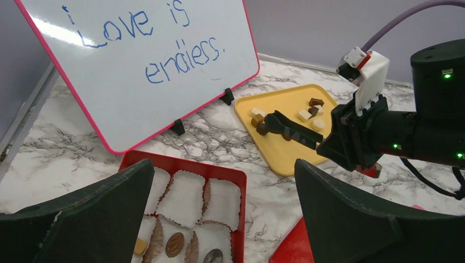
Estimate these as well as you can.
The separation between the fingertips and the red box seen at (171, 164) measures 0.270 meters.
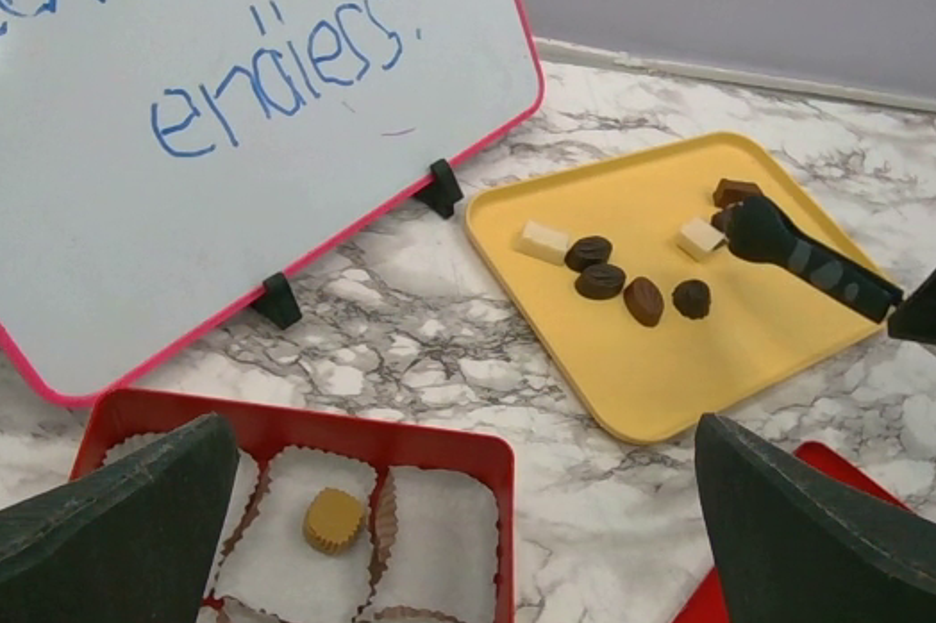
The separation between the fingertips and the red tray seen at (133, 413) measures 0.283 meters.
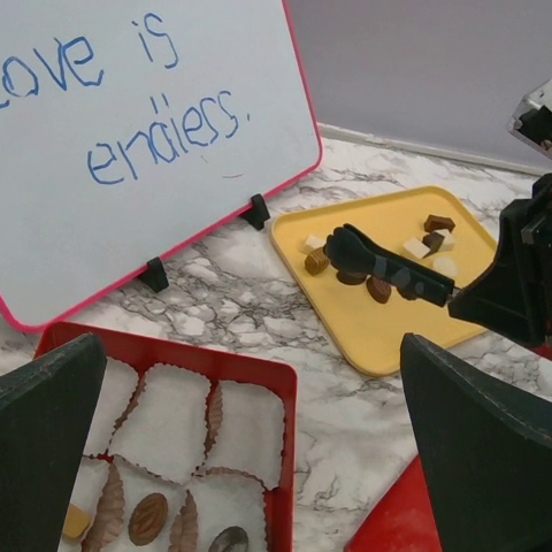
The separation between the fingertips and the red tray seen at (397, 529) measures 0.335 meters.
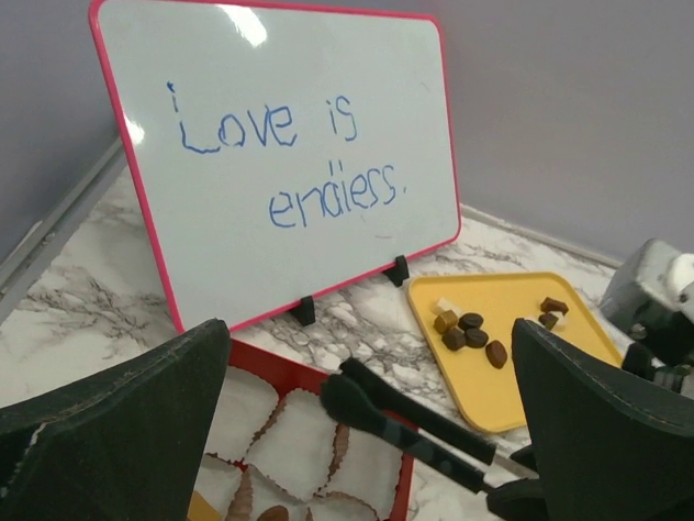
The separation between the fingertips and the red box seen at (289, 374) measures 0.307 meters.
